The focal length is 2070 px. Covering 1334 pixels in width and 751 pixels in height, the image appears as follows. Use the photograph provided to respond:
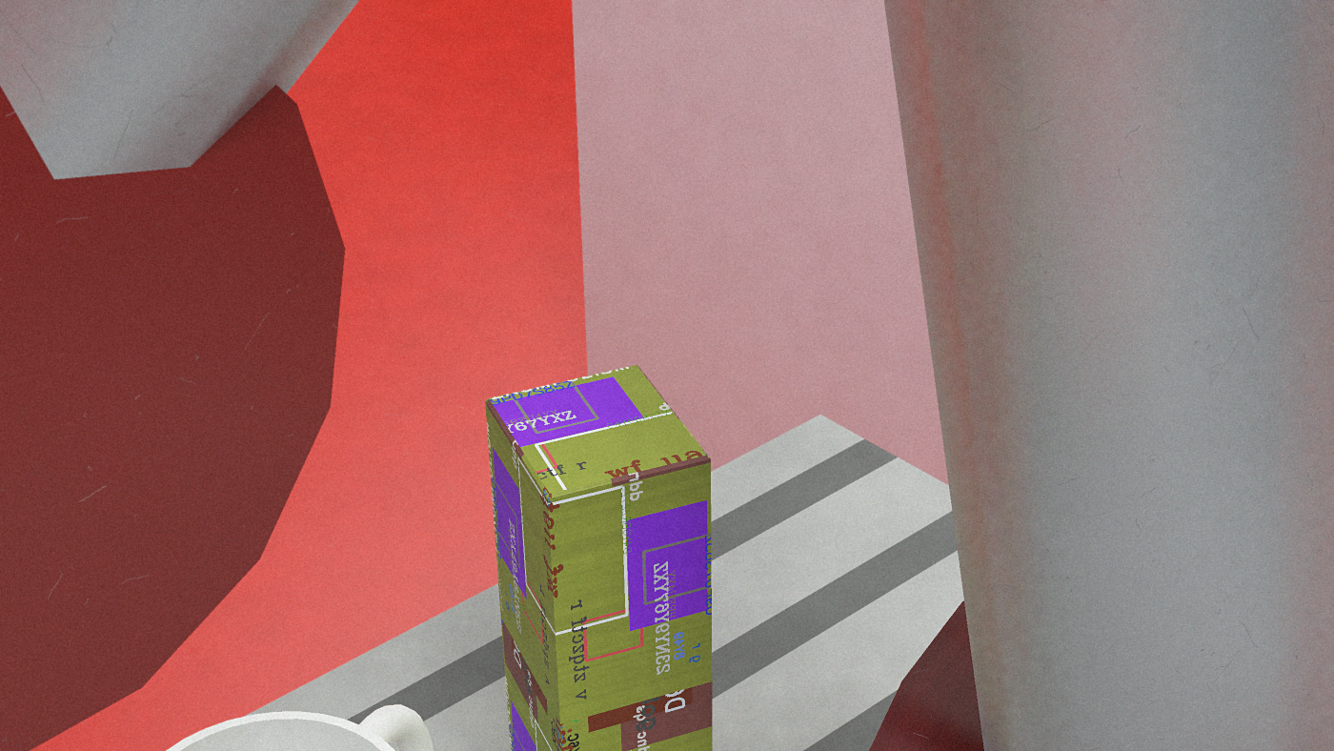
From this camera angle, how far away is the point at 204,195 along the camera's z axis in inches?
9.64

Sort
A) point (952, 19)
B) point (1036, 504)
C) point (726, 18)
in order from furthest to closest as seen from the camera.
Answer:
point (726, 18)
point (1036, 504)
point (952, 19)

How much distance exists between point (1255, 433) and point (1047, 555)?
4.4cm

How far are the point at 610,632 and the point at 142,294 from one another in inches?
10.83

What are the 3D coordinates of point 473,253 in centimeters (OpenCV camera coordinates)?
(-25.3, -15.9, 271.0)

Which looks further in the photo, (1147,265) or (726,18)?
(726,18)

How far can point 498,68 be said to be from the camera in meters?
3.23

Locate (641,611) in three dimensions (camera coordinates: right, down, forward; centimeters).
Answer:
(-0.6, 5.7, 50.5)

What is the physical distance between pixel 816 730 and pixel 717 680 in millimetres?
41

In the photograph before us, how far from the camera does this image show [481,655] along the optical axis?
72.4cm

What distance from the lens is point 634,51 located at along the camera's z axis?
2.03 m

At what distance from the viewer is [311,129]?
3048 mm

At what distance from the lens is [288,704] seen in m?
0.70

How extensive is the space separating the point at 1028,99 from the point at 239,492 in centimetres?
11.5

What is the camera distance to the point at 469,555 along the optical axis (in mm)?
2149

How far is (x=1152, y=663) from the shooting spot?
0.34 m

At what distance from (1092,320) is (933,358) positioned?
4.9cm

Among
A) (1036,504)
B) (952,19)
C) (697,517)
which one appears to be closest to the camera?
(952,19)

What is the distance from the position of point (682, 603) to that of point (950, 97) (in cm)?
24.4

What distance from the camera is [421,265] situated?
2686 millimetres

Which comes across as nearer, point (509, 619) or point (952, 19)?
point (952, 19)

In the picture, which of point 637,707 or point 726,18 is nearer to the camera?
point 637,707

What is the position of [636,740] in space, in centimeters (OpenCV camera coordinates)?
(-0.8, 9.3, 52.6)
